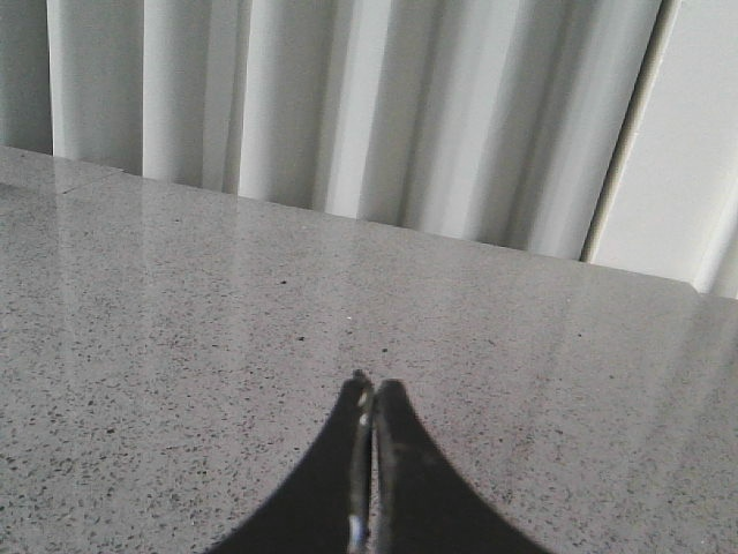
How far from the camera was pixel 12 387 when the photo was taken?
30.8 cm

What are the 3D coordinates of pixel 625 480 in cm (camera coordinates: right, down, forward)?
(14.1, 12.0, 31.7)

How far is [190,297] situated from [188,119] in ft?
1.067

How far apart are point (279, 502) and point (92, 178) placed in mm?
677

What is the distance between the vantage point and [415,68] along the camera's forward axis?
0.626m

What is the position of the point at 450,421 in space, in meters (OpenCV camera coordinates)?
(0.046, 0.095, 0.341)

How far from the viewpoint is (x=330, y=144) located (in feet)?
2.200

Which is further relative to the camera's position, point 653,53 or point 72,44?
point 72,44

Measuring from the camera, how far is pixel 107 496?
9.91 inches

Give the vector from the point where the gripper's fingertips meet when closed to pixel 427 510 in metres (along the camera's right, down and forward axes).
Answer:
(0.006, -0.002, -0.048)

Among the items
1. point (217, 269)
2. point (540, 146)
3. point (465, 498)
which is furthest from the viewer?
point (540, 146)

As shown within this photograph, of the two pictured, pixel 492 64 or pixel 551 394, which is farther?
pixel 492 64

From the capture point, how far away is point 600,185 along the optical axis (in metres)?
0.636

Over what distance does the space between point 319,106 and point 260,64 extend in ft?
0.263

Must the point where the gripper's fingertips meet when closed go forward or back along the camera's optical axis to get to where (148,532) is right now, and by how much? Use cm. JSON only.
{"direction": "forward", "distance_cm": 12.2}

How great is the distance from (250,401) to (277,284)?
0.160m

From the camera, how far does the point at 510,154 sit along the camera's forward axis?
0.648 meters

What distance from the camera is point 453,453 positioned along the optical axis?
31.5 centimetres

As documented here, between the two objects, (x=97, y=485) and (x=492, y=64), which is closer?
(x=97, y=485)

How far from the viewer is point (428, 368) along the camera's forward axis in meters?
0.392

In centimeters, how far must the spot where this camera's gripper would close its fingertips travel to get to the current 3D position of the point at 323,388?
24.0

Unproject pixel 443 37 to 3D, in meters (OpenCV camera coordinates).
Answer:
(0.075, -0.244, 0.611)

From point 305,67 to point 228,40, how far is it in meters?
0.088

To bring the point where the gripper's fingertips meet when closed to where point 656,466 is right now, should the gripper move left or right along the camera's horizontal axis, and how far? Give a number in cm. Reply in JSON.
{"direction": "right", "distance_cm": 16.5}

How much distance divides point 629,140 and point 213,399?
507mm

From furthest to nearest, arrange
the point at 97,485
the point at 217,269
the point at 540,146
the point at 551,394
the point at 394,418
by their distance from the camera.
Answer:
the point at 540,146 > the point at 217,269 > the point at 551,394 > the point at 97,485 > the point at 394,418

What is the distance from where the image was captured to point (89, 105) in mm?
692
